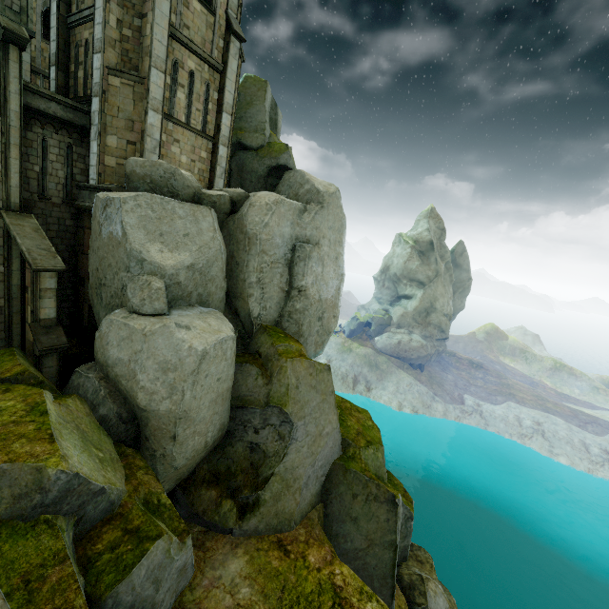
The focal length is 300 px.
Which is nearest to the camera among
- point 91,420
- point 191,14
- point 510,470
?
point 91,420

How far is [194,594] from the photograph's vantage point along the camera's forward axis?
973cm

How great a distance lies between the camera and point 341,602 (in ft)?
33.6

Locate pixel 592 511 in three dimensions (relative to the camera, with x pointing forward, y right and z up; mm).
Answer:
(33500, 31668, -22770)

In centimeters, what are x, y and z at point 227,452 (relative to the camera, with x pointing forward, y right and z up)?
(1322, -333, -642)

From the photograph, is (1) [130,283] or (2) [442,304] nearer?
(1) [130,283]

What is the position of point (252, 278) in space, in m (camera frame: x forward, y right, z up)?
(14.82, -2.52, 1.27)

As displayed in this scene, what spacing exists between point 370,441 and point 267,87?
2327cm

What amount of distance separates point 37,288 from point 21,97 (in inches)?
289

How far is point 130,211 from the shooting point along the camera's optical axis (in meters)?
11.5

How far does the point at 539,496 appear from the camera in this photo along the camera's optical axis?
34906 mm

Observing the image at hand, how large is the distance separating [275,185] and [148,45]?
9566mm

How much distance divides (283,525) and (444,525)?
33831 millimetres

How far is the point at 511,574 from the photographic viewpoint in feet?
104

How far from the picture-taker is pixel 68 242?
1430 centimetres

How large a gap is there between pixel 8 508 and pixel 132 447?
443cm

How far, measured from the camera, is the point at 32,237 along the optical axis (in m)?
11.5

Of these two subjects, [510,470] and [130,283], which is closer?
[130,283]

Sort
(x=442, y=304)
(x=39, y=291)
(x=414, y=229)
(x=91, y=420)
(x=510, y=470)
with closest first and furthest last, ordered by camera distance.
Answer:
(x=91, y=420) < (x=39, y=291) < (x=510, y=470) < (x=442, y=304) < (x=414, y=229)

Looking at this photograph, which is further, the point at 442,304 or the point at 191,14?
the point at 442,304

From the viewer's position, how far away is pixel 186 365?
1012cm

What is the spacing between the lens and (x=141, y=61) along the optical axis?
13250 millimetres

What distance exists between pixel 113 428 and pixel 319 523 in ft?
31.5
